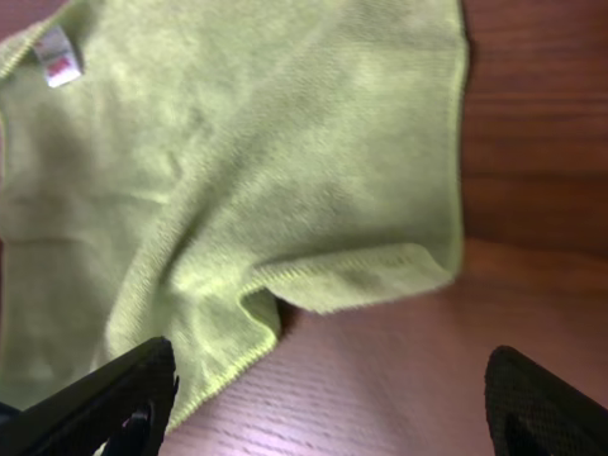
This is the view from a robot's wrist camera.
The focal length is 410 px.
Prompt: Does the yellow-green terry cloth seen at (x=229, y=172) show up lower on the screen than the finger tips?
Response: no

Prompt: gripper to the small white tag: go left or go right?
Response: left

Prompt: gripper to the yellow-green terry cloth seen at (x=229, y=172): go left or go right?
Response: left

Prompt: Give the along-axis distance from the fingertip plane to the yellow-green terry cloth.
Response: 0.113 m

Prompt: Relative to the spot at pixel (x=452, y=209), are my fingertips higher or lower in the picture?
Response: lower

